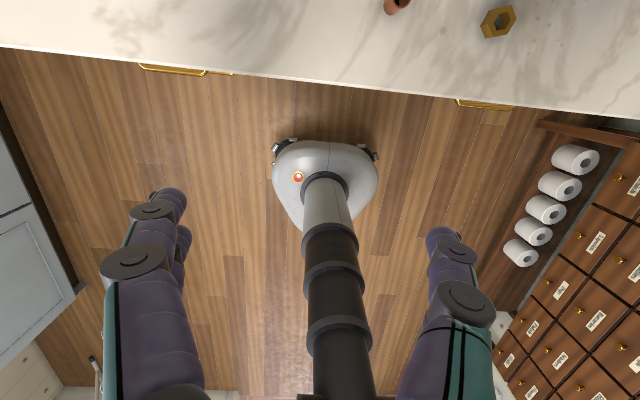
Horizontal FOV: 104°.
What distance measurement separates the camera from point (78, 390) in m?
1.92

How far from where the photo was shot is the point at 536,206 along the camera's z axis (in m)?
1.12

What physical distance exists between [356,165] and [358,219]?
47.4 cm

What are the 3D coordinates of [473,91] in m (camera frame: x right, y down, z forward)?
(0.190, -0.134, 0.311)

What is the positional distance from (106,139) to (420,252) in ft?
5.43

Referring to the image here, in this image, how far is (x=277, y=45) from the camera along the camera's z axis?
11.14 inches

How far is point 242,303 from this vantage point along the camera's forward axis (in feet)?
5.20

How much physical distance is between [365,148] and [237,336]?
5.050 ft

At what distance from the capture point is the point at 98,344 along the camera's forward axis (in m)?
1.73

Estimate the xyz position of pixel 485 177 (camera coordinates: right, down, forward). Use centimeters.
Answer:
(81.6, -11.1, 123.8)

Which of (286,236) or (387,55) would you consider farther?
(286,236)

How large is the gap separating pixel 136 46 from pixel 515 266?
1735 millimetres

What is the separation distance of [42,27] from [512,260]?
5.801 feet

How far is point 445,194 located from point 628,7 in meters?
1.06

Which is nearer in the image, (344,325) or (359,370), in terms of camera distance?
(359,370)

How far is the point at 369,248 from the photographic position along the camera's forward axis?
1417 millimetres

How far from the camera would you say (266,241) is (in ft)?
4.51

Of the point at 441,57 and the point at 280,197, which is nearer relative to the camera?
the point at 441,57

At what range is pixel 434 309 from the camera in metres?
0.06

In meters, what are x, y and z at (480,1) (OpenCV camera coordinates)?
(0.173, -0.213, 0.270)

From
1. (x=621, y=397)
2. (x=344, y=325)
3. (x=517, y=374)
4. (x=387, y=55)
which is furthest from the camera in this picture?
(x=517, y=374)

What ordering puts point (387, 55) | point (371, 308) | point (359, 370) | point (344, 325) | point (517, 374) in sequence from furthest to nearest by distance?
point (371, 308)
point (517, 374)
point (344, 325)
point (359, 370)
point (387, 55)

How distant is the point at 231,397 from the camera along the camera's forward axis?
198.5 cm
